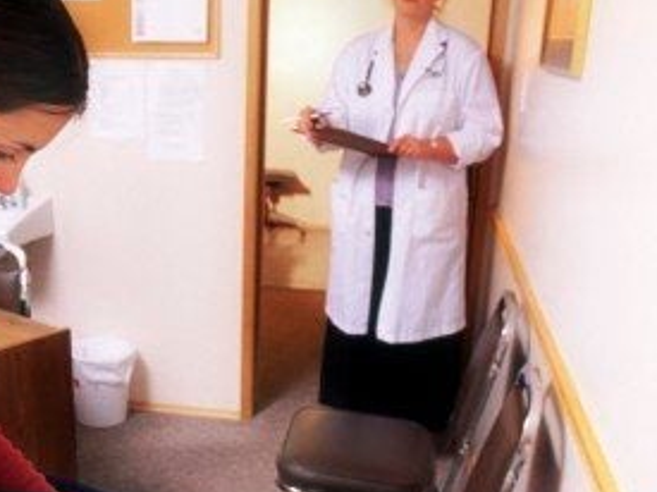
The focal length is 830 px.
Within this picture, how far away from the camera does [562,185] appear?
167cm

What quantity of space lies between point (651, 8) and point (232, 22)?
1.54 m

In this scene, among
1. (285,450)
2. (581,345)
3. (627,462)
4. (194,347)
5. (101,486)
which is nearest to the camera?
(627,462)

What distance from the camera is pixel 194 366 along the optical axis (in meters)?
2.84

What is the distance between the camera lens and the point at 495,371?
1.84 m

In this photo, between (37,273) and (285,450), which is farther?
(37,273)

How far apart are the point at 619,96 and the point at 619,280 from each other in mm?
277

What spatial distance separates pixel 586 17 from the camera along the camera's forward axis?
1554 millimetres

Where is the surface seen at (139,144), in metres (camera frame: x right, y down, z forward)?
(-0.61, -0.33, 2.62)

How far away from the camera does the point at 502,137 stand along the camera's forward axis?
2602 mm

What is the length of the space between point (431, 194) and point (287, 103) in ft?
7.47

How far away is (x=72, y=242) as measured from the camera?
2.73 metres

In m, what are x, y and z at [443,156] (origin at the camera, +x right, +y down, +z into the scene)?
(0.30, -0.24, 2.37)

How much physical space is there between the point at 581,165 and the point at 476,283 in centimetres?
145

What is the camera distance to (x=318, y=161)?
4653 mm

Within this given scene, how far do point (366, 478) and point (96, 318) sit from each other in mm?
1366

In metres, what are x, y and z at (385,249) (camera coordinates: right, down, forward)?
(0.16, 0.01, 2.50)

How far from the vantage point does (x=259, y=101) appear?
256 cm

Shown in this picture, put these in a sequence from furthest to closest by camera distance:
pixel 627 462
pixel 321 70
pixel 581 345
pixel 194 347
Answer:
pixel 321 70 → pixel 194 347 → pixel 581 345 → pixel 627 462

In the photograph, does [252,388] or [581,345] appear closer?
[581,345]

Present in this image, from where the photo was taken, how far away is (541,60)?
2.09 meters

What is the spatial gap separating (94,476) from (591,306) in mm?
1667

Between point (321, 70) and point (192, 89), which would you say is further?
point (321, 70)
